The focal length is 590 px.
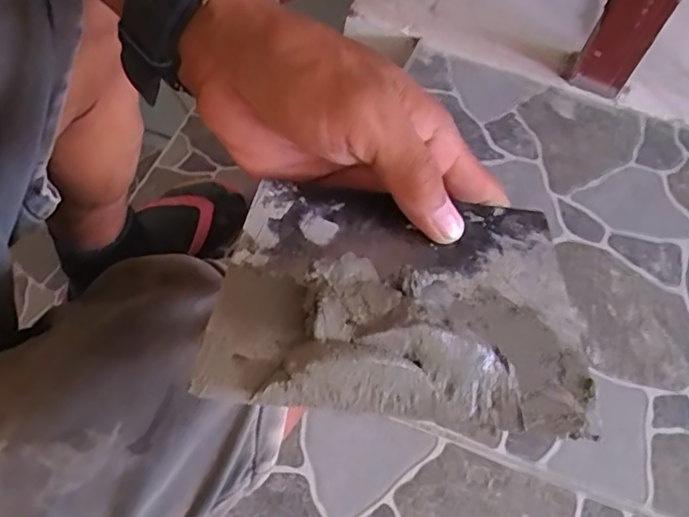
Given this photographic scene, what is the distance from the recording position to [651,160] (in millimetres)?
596

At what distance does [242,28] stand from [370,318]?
0.117 m

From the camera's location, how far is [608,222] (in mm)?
569

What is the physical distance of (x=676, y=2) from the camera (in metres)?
0.635

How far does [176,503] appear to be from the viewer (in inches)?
12.63

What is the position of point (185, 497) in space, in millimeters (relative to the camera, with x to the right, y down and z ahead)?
(-87, 130, 322)

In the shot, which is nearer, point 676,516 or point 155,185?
point 676,516

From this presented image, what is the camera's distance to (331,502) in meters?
0.418

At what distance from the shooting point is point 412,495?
424 mm

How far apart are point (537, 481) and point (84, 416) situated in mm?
319

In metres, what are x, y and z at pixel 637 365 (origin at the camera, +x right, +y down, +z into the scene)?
(0.242, 0.088, 0.489)

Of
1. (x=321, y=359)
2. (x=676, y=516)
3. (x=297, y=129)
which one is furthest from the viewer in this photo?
(x=676, y=516)

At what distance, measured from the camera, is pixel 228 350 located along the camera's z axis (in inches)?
8.18

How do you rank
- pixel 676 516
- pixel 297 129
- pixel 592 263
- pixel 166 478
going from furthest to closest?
1. pixel 592 263
2. pixel 676 516
3. pixel 166 478
4. pixel 297 129

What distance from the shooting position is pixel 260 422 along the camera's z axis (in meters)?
0.335

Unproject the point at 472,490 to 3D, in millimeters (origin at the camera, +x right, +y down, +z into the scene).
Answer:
(93, 169, 430)

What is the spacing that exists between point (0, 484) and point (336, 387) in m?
0.202

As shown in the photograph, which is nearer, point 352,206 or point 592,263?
point 352,206

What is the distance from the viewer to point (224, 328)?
0.212 meters

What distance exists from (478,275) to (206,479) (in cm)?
19.5

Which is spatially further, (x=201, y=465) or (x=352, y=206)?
(x=201, y=465)

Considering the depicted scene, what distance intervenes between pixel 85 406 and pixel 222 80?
0.615 ft

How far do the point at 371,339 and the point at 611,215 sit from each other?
453mm
